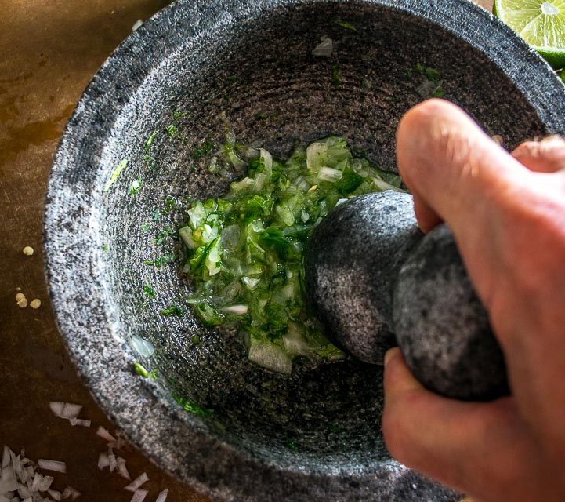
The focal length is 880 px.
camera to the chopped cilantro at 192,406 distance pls around 329 millimetres
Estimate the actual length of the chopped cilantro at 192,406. around 16 millimetres
